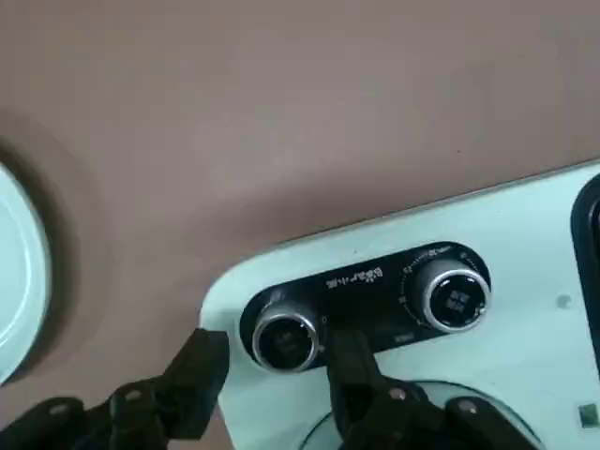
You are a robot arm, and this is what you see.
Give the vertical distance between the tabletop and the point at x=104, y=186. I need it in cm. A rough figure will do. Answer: 0
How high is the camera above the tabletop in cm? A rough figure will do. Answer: 24
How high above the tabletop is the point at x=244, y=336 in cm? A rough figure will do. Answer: 6
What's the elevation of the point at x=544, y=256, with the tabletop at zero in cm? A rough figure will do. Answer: 6
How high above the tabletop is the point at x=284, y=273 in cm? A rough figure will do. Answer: 5
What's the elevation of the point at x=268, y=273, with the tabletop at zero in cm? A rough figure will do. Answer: 5
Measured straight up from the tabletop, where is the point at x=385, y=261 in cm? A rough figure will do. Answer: 6
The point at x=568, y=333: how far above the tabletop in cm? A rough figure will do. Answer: 6
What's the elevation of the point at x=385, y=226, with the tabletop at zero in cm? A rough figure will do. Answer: 5
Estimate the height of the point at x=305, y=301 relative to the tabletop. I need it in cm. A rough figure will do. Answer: 6
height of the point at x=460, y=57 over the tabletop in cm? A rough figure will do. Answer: 0
